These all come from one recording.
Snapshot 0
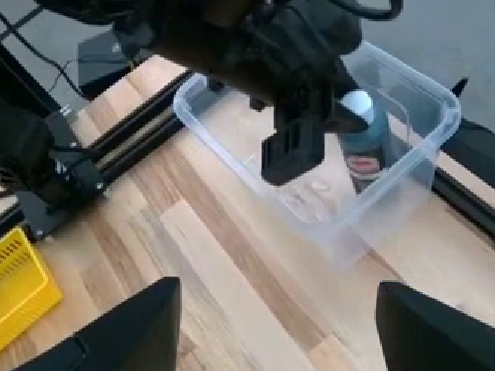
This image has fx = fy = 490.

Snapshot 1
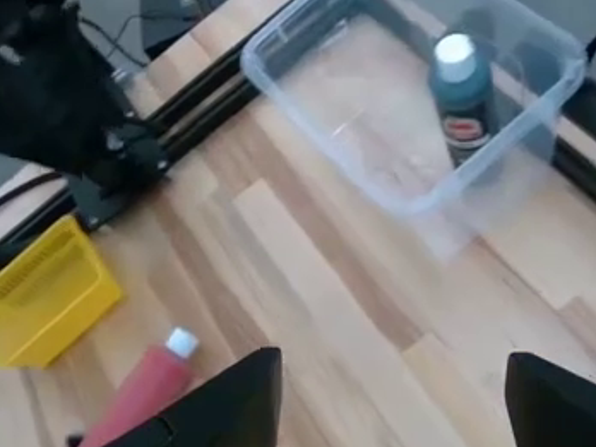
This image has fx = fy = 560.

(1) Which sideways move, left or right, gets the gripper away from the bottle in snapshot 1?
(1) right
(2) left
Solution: (2)
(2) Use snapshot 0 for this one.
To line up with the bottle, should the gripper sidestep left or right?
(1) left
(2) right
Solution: (2)
